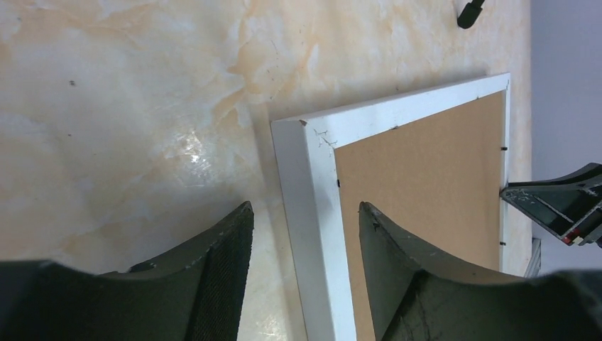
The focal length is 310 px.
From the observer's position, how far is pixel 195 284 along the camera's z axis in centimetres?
6.9

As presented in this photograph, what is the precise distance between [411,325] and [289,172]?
0.093m

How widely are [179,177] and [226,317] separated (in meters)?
0.060

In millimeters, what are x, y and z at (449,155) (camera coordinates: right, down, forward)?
(122, -13, 262)

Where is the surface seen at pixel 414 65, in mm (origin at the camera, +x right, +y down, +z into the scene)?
(89, -87, 252)

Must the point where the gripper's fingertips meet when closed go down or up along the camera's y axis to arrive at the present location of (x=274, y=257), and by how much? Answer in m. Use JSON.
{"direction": "down", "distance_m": 0.028}

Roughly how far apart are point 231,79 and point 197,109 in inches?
0.85

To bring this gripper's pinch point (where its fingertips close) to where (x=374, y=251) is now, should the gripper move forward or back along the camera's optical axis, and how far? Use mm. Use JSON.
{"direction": "back", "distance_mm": 34}

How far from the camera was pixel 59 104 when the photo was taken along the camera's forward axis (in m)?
0.098

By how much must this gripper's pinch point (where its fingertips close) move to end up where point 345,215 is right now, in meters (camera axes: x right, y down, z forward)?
(0.022, 0.005, 0.020)

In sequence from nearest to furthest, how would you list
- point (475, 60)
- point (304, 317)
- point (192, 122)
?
point (192, 122), point (304, 317), point (475, 60)

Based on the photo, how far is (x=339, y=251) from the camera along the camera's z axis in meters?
0.165

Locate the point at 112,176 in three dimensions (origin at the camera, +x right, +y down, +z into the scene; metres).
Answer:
(-0.070, 0.002, 0.110)

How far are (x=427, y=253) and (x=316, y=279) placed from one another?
0.090 meters

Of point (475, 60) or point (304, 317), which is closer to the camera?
point (304, 317)

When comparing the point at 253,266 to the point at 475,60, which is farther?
the point at 475,60

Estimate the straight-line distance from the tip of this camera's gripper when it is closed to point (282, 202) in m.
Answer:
0.022

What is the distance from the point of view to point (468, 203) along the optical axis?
311 mm

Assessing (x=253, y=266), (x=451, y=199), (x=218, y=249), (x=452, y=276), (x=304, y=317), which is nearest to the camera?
(x=452, y=276)

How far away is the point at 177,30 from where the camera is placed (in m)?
0.122

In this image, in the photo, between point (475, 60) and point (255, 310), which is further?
point (475, 60)

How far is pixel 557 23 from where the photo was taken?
1.743 feet

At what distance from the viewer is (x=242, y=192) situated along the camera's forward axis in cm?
14.9

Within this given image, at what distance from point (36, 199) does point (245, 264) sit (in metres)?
0.075

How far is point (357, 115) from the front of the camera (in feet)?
0.542

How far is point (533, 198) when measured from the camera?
374 mm

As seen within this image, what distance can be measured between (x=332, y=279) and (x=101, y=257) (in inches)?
4.17
